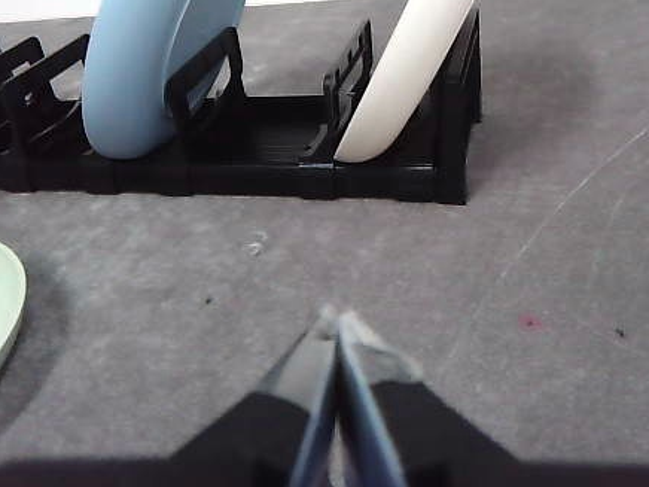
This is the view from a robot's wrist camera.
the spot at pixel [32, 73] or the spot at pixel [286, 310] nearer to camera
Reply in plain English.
From the camera's viewpoint, the closer of the spot at pixel [32, 73] and the spot at pixel [286, 310] is the spot at pixel [286, 310].
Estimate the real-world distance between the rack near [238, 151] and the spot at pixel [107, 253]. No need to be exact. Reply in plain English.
The distance of the rack near [238, 151] from the spot at pixel [107, 253] is about 119 millimeters.
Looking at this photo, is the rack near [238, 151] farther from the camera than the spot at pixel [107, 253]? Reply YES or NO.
YES
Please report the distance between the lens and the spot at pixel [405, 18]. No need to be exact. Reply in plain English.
The camera sees the spot at pixel [405, 18] at a depth of 299 millimeters.
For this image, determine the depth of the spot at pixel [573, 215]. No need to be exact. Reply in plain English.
In this image, the depth of the spot at pixel [573, 215] is roughly 361 millimeters.
